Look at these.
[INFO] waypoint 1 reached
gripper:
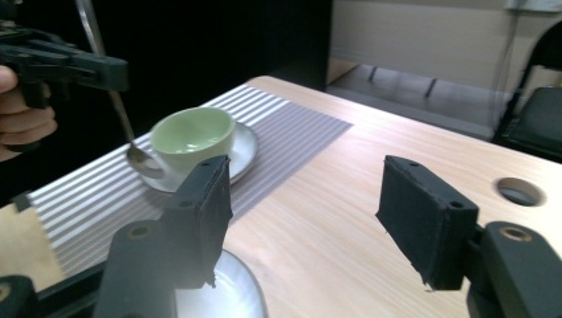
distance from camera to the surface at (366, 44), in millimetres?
1636 millimetres

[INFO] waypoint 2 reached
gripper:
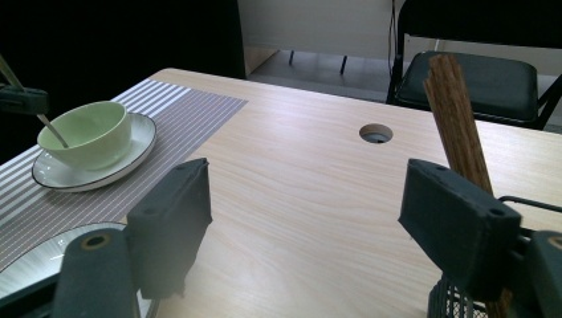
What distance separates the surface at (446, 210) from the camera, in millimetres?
77 millimetres

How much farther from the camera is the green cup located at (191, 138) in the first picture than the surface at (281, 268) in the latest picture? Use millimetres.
167 millimetres

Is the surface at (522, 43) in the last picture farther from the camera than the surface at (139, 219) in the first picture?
yep

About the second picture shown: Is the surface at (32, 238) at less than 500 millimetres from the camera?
yep

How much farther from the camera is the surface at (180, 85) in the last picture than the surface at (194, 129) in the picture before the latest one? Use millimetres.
172 millimetres

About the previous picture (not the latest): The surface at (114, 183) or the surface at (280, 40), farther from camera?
the surface at (280, 40)

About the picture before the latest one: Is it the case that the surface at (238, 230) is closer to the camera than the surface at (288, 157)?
yep

